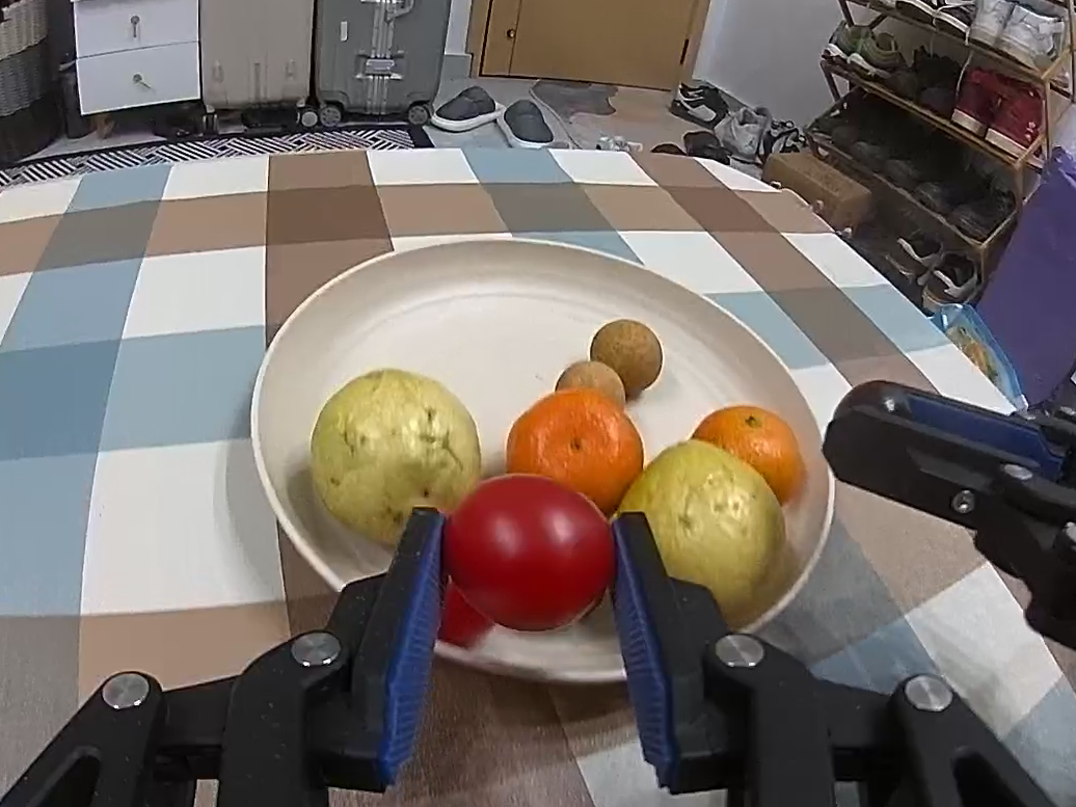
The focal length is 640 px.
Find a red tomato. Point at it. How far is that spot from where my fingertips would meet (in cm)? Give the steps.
Where the fingertips would meet: at (525, 527), depth: about 13.1 cm
Red tomato: at (531, 547), depth: about 10.5 cm
Forward = object depth - fingertip depth = 10.5 - 13.1 = -2.6 cm
Right of the fingertips: about 0.1 cm
Down from the fingertips: about -0.3 cm
Straight-line distance = sqrt(forward^2 + right^2 + down^2) = sqrt((-2.6)^2 + 0.1^2 + (-0.3)^2) = 2.6 cm
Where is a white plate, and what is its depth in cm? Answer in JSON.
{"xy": [490, 318], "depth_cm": 26.8}
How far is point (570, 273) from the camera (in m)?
0.285
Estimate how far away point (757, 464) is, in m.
0.189
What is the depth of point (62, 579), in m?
0.149
